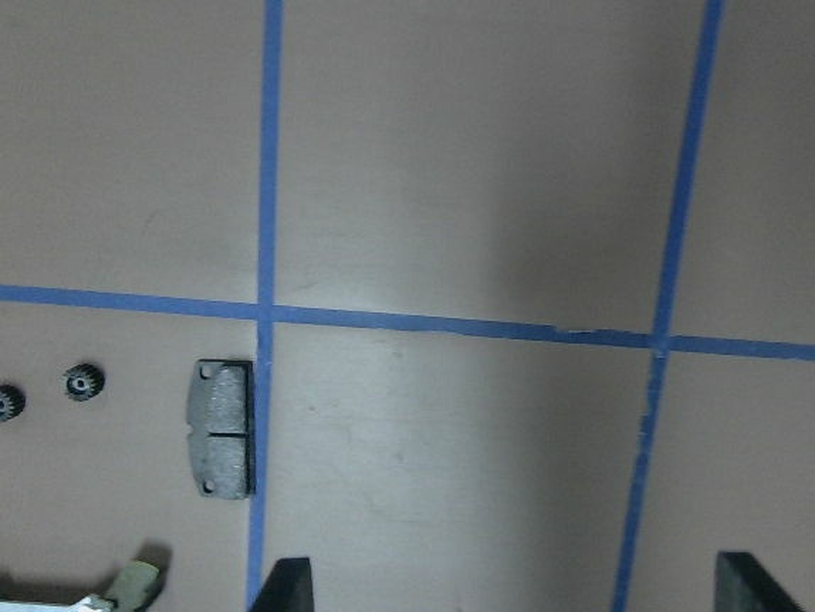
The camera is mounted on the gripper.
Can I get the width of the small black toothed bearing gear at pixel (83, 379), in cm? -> about 2.4 centimeters
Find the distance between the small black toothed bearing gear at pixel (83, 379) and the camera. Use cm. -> about 40.0 centimeters
